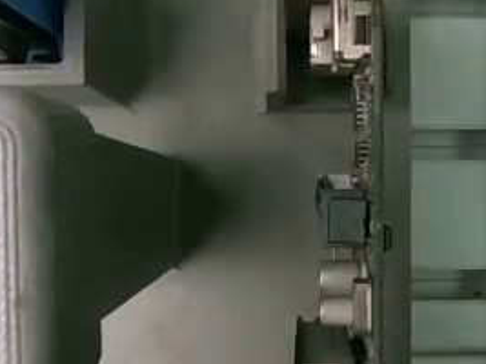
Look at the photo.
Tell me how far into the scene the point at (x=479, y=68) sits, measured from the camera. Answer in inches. 7.8
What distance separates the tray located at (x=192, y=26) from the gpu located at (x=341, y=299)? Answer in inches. 4.0
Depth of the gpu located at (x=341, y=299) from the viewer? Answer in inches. 5.0
